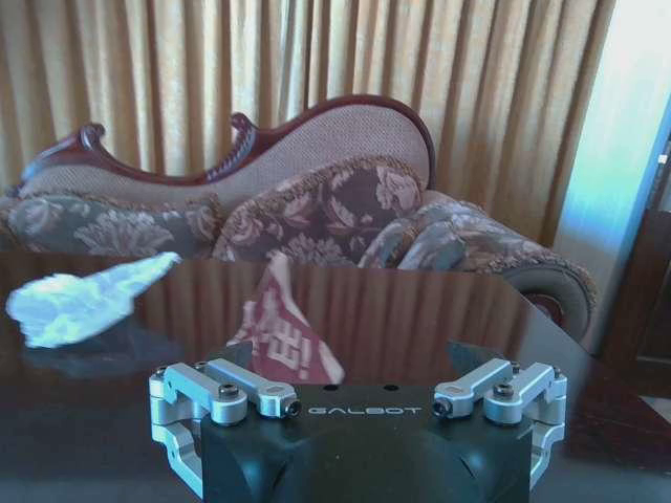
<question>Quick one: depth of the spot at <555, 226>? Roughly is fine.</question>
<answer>Its depth is about 239 centimeters.</answer>
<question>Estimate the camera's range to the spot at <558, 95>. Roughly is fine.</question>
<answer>Depth: 220 centimeters.</answer>
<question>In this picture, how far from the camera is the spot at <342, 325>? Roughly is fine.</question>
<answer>Roughly 41 centimeters from the viewpoint.</answer>
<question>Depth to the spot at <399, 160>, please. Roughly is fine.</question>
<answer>About 148 centimeters.</answer>
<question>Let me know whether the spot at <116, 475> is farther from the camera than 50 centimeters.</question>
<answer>no</answer>
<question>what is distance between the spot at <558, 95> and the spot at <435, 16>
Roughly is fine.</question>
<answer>80 centimeters</answer>
